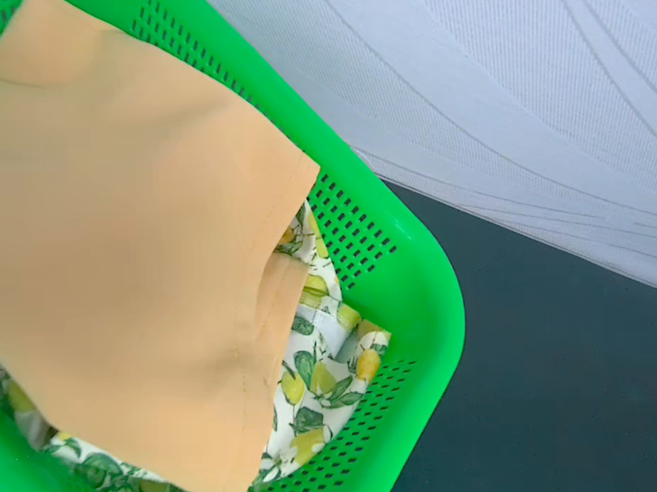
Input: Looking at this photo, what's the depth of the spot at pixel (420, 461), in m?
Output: Roughly 0.353 m.
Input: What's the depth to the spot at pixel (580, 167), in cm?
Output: Estimated at 44.7 cm.
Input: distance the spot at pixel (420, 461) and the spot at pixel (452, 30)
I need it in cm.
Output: They're about 27.9 cm apart.
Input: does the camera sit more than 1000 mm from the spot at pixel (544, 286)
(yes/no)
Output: No
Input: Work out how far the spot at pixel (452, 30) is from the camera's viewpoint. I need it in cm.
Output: 33.6 cm.
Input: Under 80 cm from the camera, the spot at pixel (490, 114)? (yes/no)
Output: Yes
